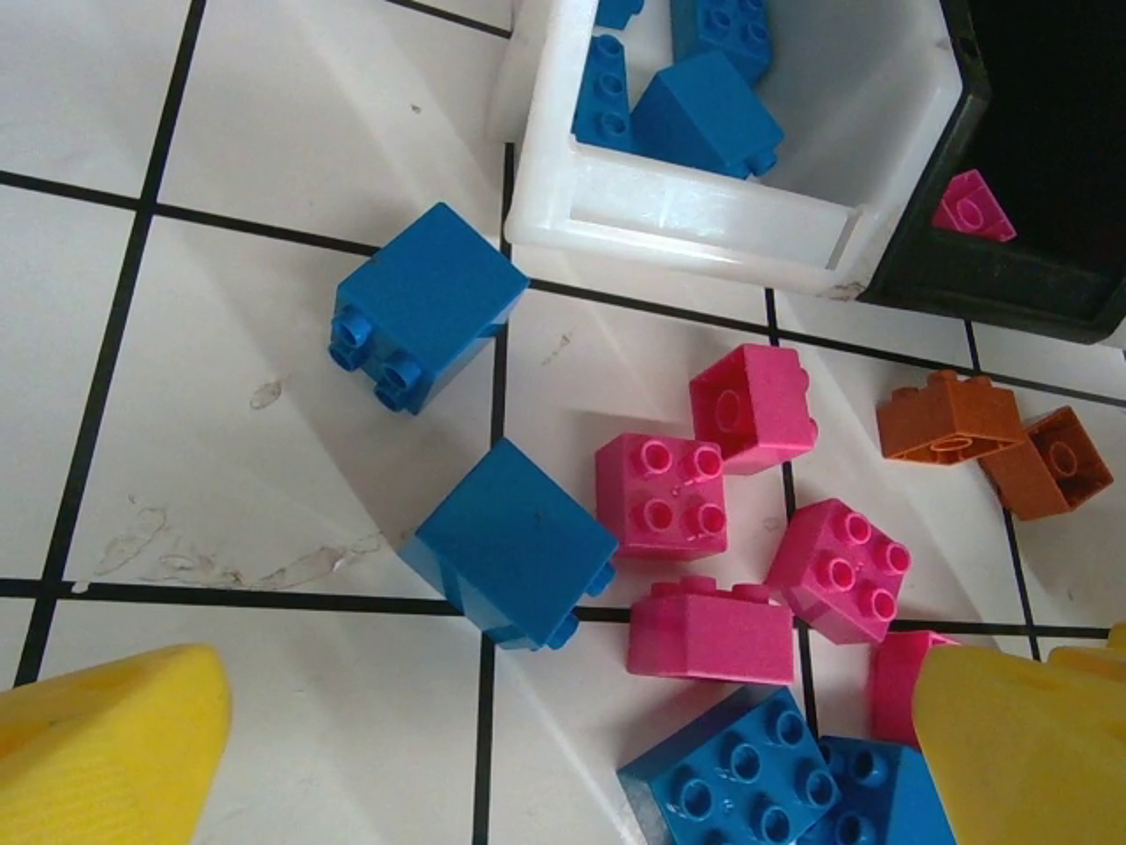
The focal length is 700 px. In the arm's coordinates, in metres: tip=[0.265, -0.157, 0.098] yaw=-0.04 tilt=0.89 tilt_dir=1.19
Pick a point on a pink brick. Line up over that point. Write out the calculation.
Pink brick: pixel (664, 499)
Spot straight below the gripper: (430, 683)
Gap right in the image ≈ 0.056 m
Gap up in the image ≈ 0.047 m
Image right, in the arm's axes = (cos(yaw), sin(yaw)) = (cos(-0.04), sin(-0.04)) = (0.999, -0.040)
Image up, in the arm's axes = (-sin(yaw), cos(yaw)) = (0.040, 0.999)
Move = gap right * image right + gap up * image up = 0.056 * (0.999, -0.040) + 0.047 * (0.040, 0.999) = (0.058, 0.045) m
Goal = tip + move = (0.265, -0.157) + (0.058, 0.045) = (0.323, -0.112) m
Distance to move = sqrt(0.058^2 + 0.045^2) = 0.073 m
Lined up before moving (within 0.02 m)? 0.073 >= 0.02, so no
